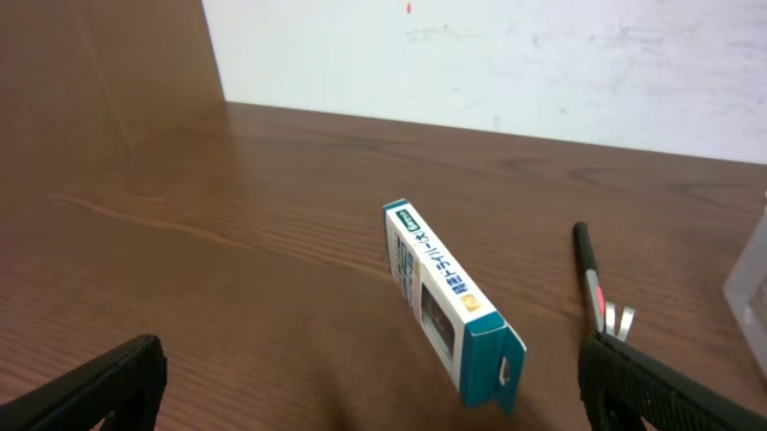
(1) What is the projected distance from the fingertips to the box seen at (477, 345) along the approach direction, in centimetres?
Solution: Around 8.6 centimetres to go.
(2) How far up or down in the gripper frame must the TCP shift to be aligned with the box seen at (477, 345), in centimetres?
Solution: Move 8.2 centimetres down.
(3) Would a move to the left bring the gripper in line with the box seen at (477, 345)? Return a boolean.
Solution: false
